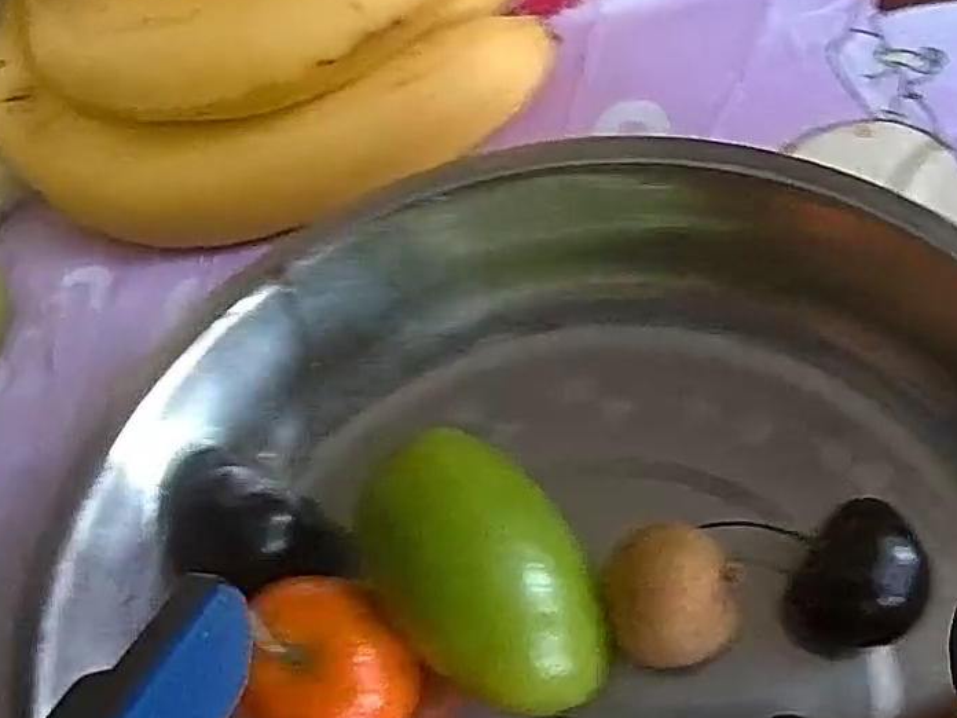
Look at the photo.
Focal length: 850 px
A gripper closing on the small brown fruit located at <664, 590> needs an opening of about 1 in.
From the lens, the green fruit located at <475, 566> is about 5 in away.
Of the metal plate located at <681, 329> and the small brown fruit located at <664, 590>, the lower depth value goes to the small brown fruit.
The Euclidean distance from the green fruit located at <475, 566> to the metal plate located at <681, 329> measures 3 in.
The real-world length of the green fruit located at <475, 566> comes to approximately 2 in.
